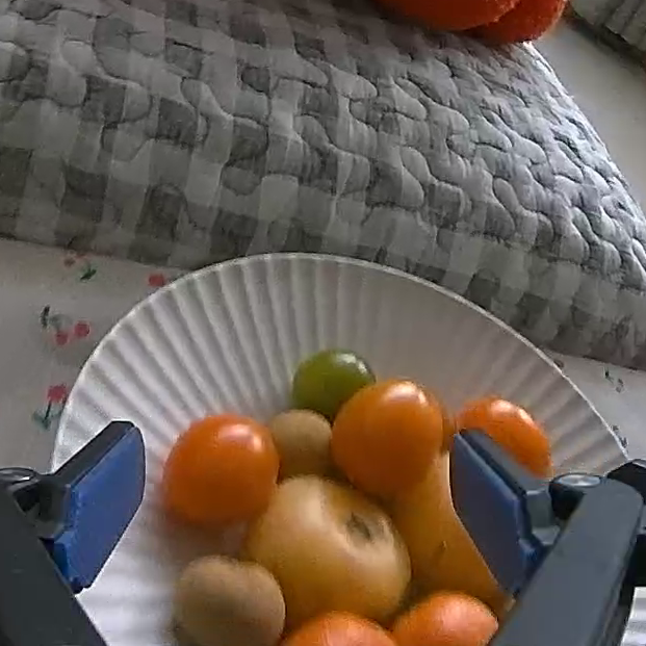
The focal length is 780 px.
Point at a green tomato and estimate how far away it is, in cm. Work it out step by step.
Location: (329, 376)
Opposite edges: (296, 407), (357, 355)
Apparent size = √((357 - 296)² + (407 - 355)²) = 80 px
Actual size ≈ 2.6 cm
Depth = focal length × actual size / apparent size = 780 × 2.6 / 80 = 25.4 cm
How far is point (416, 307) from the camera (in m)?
0.295
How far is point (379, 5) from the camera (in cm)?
41.6
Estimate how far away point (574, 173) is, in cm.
38.6
